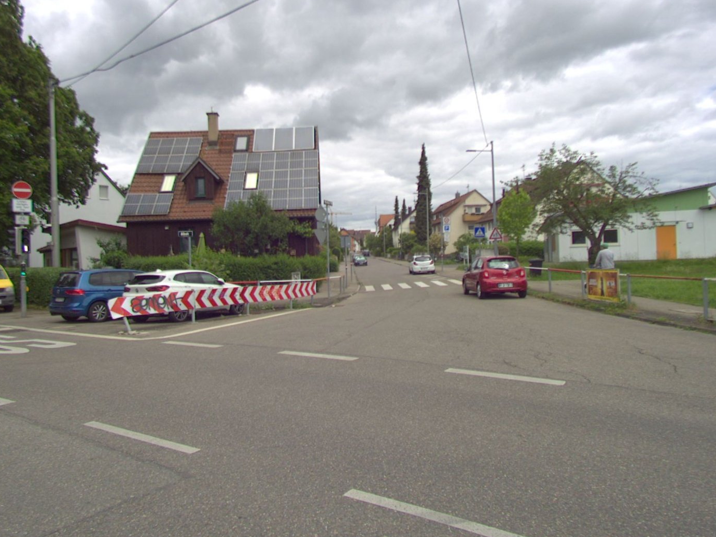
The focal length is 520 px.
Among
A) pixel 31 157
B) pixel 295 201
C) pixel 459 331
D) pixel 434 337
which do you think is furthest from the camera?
pixel 31 157

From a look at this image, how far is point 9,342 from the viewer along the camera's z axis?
37.6 feet

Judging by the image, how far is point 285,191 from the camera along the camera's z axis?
26975 mm

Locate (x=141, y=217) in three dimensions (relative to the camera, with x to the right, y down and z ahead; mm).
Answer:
(-11030, -2501, 25635)

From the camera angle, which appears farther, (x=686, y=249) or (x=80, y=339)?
(x=686, y=249)

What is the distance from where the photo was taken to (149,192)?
27.0m

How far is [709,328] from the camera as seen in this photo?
1054cm

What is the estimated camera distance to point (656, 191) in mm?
28366

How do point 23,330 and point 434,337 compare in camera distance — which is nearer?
point 434,337

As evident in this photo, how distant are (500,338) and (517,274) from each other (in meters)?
9.20

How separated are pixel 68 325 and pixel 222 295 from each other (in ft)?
15.1

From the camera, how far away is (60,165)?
28967 mm

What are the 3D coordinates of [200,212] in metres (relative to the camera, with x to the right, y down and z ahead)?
(-8.05, -2.79, 25.93)

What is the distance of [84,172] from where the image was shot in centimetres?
3255

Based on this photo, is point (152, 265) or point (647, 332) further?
point (152, 265)

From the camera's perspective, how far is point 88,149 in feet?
106

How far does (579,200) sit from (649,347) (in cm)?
2150

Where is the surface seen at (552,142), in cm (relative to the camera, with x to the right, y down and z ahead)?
(1096, -692, 2985)

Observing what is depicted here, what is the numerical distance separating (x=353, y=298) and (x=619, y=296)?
12.2 m

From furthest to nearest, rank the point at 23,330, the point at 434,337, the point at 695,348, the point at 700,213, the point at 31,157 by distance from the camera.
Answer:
1. the point at 700,213
2. the point at 31,157
3. the point at 23,330
4. the point at 434,337
5. the point at 695,348

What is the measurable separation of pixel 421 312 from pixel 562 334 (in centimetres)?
513

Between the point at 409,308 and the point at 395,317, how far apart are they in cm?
265

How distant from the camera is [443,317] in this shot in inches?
533
